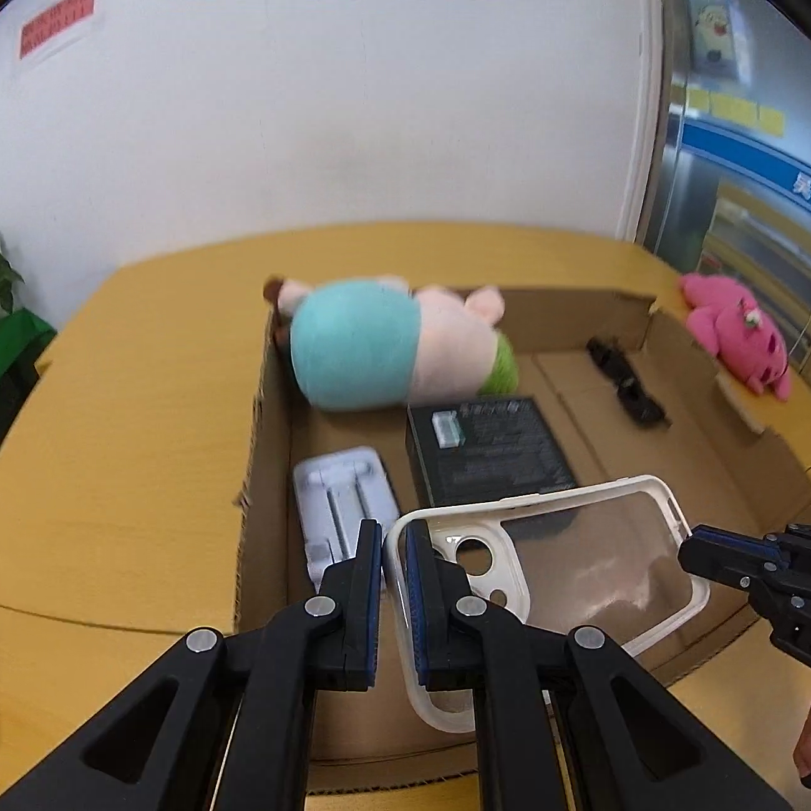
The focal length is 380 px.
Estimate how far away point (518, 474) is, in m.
0.236
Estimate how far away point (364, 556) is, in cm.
10.1
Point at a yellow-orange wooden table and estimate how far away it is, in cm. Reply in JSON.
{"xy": [83, 475], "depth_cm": 28.8}
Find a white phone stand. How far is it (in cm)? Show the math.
Location: (343, 505)
Opposite edges: (301, 525), (397, 505)
Span in the image = √((397 − 301)² + (525 − 505)²) = 98 px
Real span ≈ 6.5 cm
Depth = focal length × real span ÷ span in the image = 380 × 6.5 ÷ 98 = 25.2 cm
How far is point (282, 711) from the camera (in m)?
0.049
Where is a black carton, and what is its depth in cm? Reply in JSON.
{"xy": [489, 450], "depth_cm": 24.9}
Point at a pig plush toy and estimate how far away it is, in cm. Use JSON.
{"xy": [383, 349], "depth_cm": 26.9}
